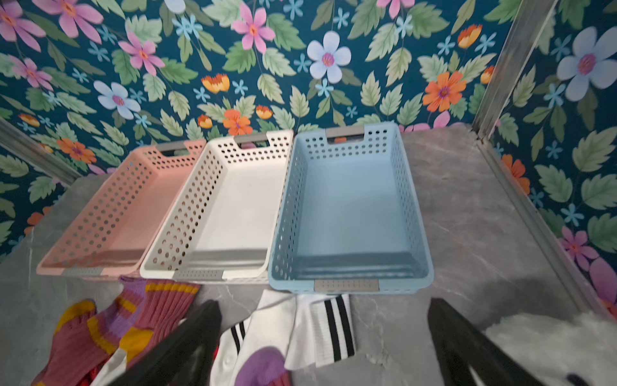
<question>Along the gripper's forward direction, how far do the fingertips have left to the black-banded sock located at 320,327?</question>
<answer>137 mm</answer>
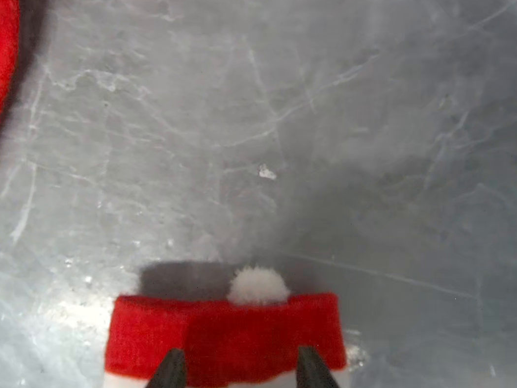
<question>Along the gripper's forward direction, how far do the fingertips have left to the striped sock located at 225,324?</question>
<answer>10 mm</answer>
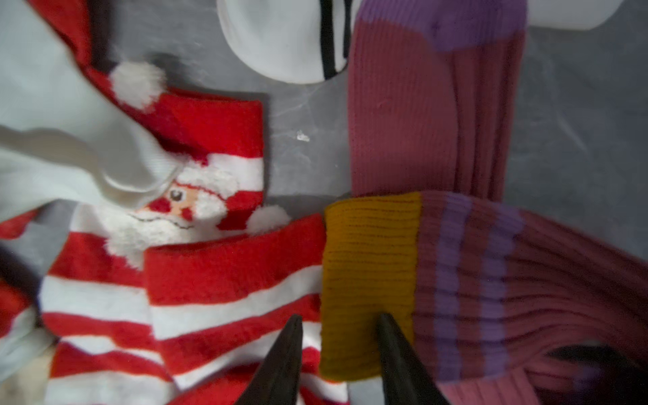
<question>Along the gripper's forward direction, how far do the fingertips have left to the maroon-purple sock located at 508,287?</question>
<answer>8 mm</answer>
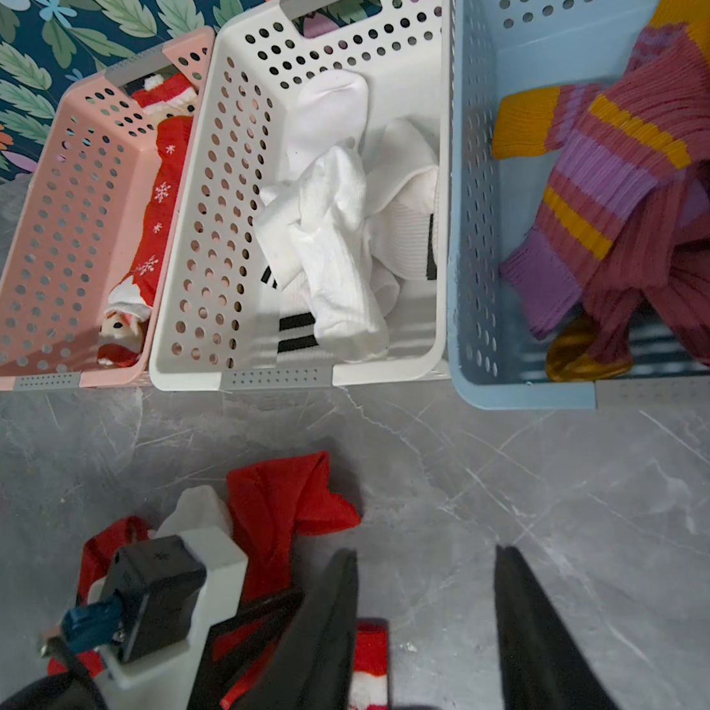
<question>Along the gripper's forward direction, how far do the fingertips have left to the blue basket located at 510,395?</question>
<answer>101 mm</answer>
